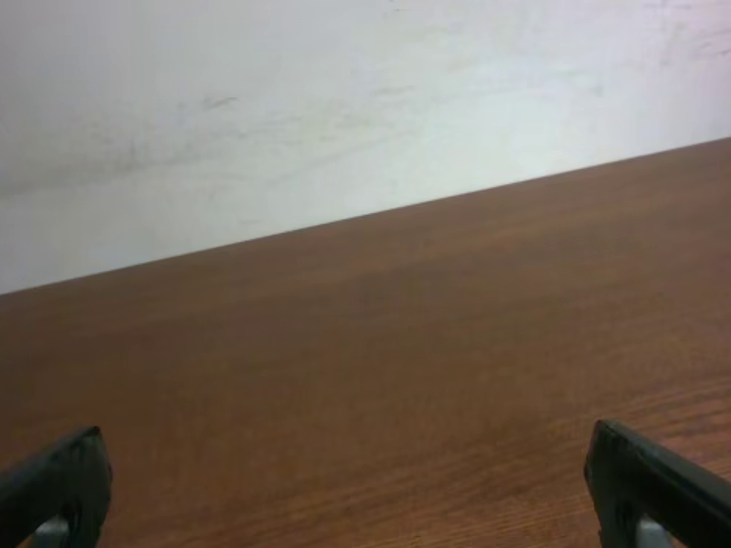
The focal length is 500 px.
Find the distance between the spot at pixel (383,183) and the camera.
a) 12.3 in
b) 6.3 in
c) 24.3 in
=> c
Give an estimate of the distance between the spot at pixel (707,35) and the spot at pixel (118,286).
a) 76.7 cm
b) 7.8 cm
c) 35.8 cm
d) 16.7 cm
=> a
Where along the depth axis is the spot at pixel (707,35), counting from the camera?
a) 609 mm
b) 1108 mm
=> a
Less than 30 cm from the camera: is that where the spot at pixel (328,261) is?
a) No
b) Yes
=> a
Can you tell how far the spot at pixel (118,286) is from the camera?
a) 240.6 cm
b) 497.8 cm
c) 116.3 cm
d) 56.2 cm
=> d
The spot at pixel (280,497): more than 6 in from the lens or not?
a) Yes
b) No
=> a
